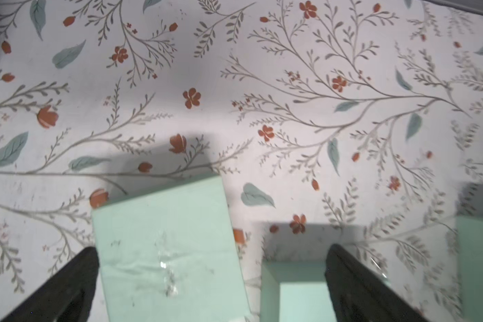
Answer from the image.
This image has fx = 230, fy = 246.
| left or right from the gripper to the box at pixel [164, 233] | Left. |
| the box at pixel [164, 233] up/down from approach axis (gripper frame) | Down 44 millimetres. |
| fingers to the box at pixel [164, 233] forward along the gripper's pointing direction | 48 millimetres. |
